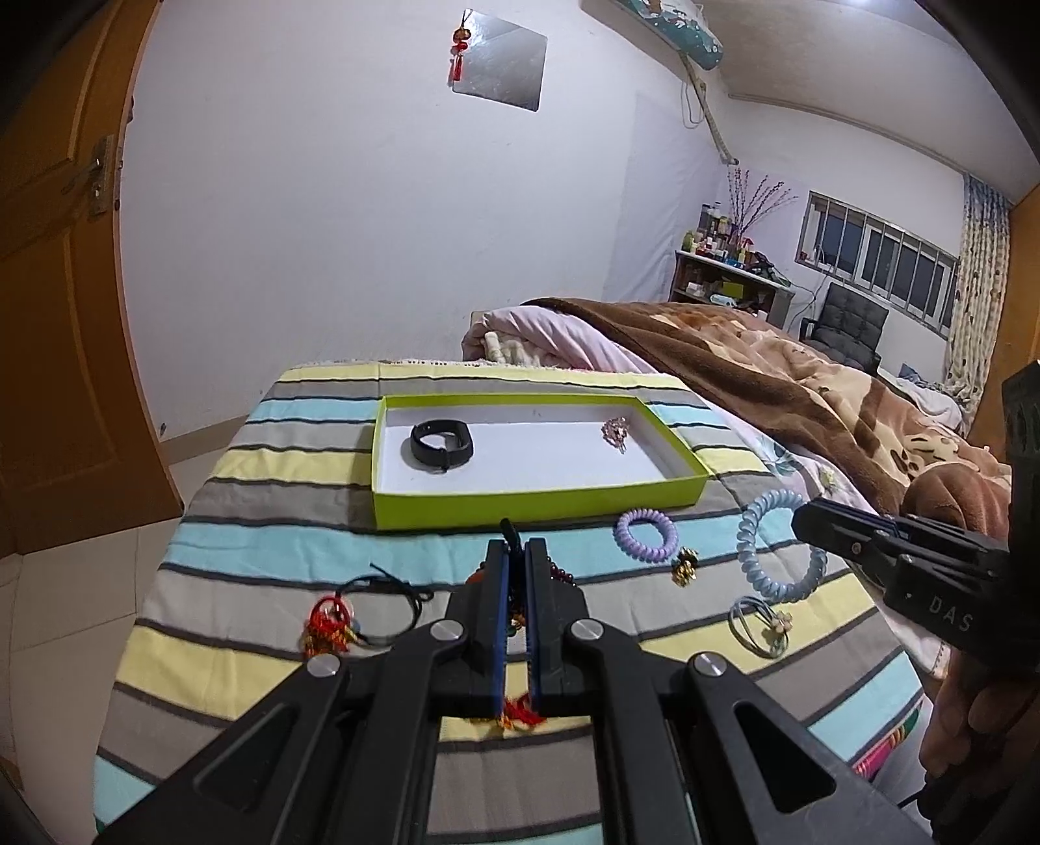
### How wide is the black wristband at [435, 455] from the gripper's point of view? Roughly is fine. Tell me briefly.
5 cm or so.

### Straight-line distance, the black wristband at [435, 455] to the lime-green box at [518, 500]? Roughly is fine. Tell me briefly.
Estimated: 9 cm.

### Please determine how far apart the brown blanket at [821, 406] and the striped bedspread at [279, 526] are. Roughly is fine. Tell me briefly.
approx 94 cm

### From the camera's point of view, is the striped bedspread or the brown blanket farther away? Tell me briefly.
The brown blanket, I'd say.

